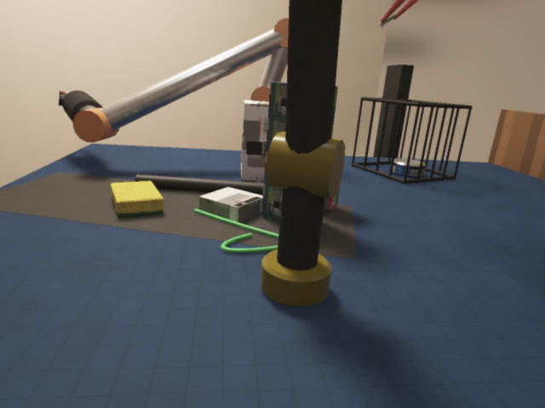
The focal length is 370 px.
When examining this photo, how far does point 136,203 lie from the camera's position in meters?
0.570

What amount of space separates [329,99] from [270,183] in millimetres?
96

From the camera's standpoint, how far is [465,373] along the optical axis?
30.2 centimetres

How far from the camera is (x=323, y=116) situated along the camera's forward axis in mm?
324

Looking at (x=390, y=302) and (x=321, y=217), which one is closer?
(x=321, y=217)

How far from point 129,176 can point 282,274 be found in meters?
0.546

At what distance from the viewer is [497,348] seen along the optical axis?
33.5cm

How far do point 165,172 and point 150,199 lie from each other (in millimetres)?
286

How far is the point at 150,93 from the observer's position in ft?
2.652

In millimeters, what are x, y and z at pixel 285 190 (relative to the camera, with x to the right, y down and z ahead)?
(13, -13, 361)

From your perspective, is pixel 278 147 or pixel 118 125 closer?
pixel 278 147

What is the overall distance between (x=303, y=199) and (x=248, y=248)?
0.157 meters

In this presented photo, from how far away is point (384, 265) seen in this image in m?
0.477

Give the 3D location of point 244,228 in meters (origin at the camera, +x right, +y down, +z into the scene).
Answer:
(-0.041, 0.036, 0.557)

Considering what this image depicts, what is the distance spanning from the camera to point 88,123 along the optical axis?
761 mm

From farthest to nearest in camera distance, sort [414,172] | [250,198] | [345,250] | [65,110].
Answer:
[414,172] → [65,110] → [250,198] → [345,250]

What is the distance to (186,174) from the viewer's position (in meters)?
0.843
